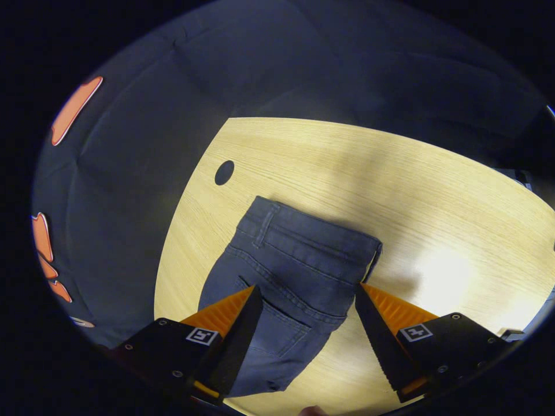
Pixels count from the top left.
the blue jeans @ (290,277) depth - 8 in.
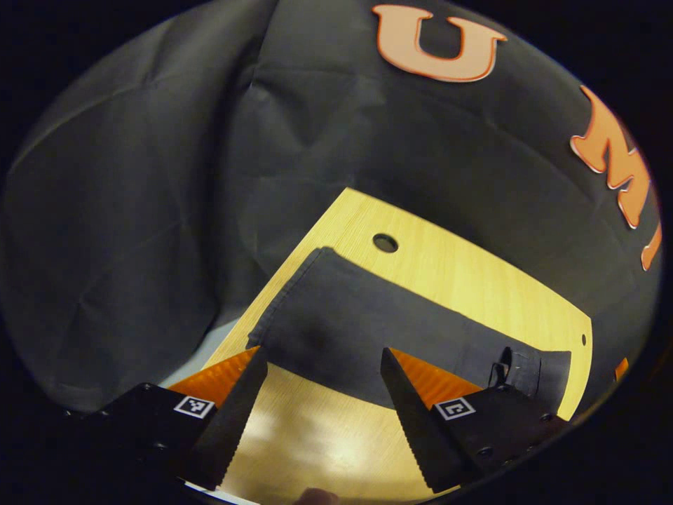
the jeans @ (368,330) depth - 12 in.
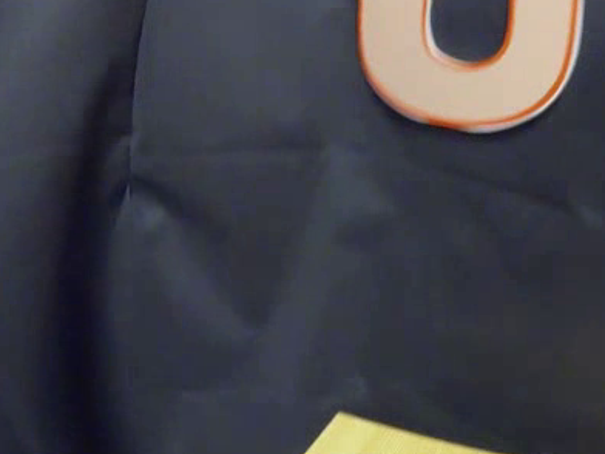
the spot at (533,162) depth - 16 in.
